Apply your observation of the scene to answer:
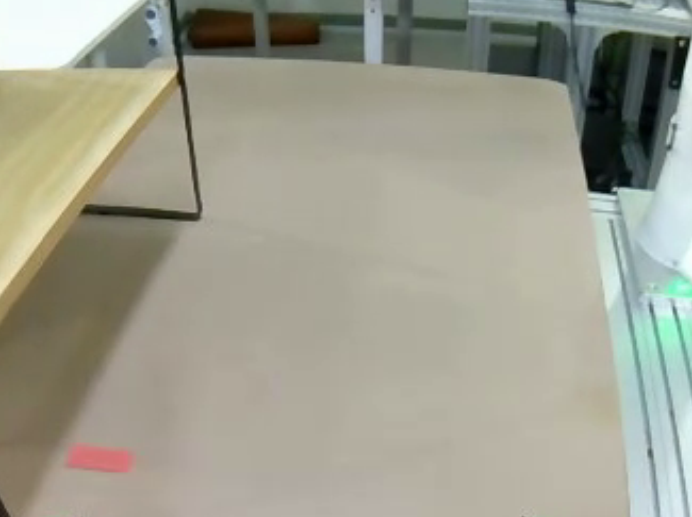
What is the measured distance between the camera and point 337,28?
3342 mm

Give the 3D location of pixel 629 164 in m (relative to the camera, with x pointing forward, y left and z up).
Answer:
(2.199, -0.845, 0.286)

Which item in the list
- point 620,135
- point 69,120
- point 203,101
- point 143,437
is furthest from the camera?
point 620,135

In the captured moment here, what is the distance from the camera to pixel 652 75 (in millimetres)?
2405

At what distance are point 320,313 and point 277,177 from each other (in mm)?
227

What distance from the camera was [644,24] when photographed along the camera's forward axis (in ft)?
6.018

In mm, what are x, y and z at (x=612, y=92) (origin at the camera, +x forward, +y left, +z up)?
(2439, -887, 558)

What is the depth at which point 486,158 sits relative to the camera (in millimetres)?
863

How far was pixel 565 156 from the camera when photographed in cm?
87.3

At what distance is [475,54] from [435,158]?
1.268 metres

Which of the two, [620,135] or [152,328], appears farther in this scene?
[620,135]

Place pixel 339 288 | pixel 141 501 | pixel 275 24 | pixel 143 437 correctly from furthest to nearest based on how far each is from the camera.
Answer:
pixel 275 24, pixel 339 288, pixel 143 437, pixel 141 501

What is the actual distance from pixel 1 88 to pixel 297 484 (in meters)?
0.445

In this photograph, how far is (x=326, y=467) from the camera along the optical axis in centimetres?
52.2

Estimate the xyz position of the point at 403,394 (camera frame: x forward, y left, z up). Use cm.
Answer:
(57.7, -4.4, -10.2)

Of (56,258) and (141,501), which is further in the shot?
(56,258)

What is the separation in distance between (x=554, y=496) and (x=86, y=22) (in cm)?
112.9

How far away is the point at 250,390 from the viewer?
58.0 cm

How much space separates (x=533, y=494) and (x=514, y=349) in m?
0.144

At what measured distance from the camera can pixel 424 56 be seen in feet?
10.521

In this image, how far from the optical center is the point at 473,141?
2.927 feet

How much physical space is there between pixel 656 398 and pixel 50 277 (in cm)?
62.4

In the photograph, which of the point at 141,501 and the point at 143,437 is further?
the point at 143,437
